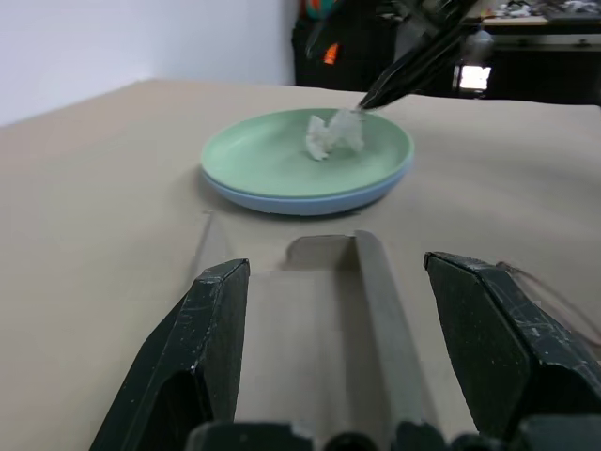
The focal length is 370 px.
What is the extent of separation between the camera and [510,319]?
0.066 metres

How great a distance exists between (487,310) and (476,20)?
0.251 m

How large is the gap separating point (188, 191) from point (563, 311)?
294 mm

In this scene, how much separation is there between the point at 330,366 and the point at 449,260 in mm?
103

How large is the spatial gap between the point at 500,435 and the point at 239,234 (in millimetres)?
224

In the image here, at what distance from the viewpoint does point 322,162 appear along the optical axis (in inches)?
13.90

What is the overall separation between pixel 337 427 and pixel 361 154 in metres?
0.262

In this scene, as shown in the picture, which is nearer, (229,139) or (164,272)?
(164,272)

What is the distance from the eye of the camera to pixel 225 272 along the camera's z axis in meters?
0.084

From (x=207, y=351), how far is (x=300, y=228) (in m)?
0.213

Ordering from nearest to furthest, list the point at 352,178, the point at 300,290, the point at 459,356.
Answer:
the point at 459,356, the point at 300,290, the point at 352,178

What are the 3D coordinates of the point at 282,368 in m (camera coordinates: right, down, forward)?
(-0.009, 0.067, 0.176)

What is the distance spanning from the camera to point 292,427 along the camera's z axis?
0.051m

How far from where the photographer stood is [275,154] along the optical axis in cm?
37.1

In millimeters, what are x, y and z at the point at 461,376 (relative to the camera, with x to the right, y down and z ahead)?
(36, 34, 83)

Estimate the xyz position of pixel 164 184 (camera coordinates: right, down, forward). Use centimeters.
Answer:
(-13.1, -4.1, 35.6)

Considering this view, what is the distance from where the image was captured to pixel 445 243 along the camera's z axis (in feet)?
0.821

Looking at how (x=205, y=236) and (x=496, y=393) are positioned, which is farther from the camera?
(x=205, y=236)

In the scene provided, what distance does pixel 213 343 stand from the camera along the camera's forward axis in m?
0.066

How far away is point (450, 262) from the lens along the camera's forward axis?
91 mm

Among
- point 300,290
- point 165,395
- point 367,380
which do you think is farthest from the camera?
point 300,290

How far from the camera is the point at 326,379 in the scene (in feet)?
0.557

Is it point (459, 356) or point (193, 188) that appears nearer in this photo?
point (459, 356)
